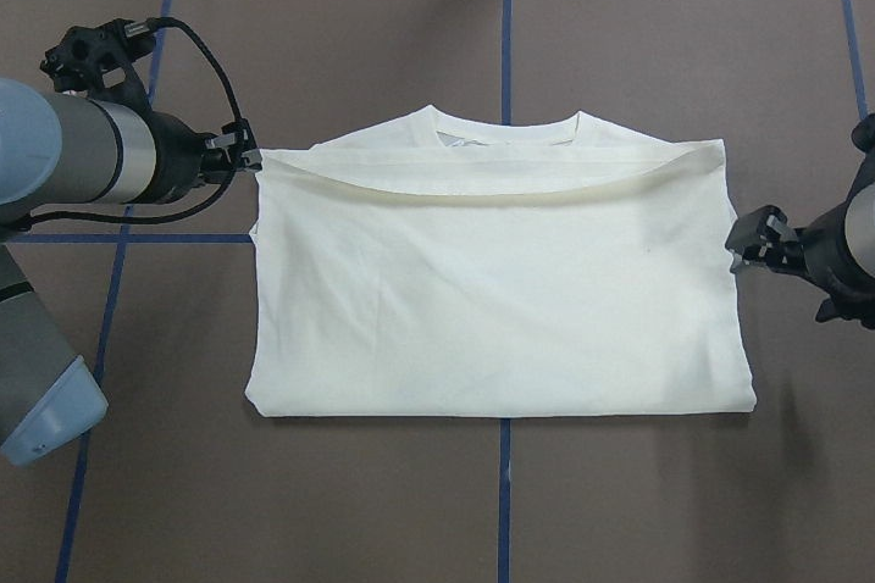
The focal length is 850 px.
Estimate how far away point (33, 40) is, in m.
0.971
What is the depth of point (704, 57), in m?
0.984
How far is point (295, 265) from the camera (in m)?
0.863
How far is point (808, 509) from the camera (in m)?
0.802
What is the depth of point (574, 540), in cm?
78.9
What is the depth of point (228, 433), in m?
0.820
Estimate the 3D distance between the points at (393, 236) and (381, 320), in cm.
9.8
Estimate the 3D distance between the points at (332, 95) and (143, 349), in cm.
34.9
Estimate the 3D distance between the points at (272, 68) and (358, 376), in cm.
39.8
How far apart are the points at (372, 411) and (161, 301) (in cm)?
25.1
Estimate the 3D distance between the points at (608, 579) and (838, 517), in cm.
22.5
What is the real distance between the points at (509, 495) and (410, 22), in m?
0.566
